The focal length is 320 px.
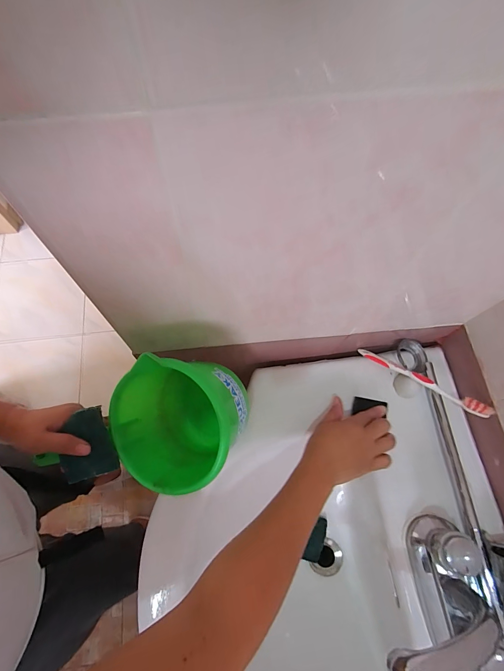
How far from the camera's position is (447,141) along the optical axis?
19.3cm

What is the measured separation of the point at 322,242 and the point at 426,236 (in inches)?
3.32

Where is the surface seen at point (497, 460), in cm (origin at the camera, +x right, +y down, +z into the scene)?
(31.3, 16.5, 41.6)

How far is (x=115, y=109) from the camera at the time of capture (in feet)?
0.502

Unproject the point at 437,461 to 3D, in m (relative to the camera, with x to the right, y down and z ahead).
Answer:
(0.261, 0.184, 0.454)

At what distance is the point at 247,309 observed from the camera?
0.345 meters

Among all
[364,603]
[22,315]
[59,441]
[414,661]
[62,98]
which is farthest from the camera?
[22,315]

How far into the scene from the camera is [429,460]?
45.8 centimetres

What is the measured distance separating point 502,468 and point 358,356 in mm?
224

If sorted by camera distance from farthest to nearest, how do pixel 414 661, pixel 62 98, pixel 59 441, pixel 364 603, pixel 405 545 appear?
pixel 364 603
pixel 405 545
pixel 59 441
pixel 414 661
pixel 62 98

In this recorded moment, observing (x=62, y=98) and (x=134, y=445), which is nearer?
(x=62, y=98)

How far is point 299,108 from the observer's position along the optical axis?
0.168m

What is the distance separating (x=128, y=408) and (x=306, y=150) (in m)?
0.309

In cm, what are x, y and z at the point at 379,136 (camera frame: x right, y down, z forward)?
(6.7, -10.5, 18.7)

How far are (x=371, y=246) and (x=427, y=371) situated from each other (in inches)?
11.31

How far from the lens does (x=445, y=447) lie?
1.503 ft

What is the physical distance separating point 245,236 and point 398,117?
108 mm

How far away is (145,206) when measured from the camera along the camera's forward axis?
208 millimetres

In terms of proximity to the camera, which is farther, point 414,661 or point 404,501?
point 404,501

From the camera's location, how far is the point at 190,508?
1.473 ft

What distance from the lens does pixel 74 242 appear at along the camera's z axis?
0.222 m

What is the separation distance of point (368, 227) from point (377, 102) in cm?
9.1

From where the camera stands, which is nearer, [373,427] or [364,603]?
[373,427]
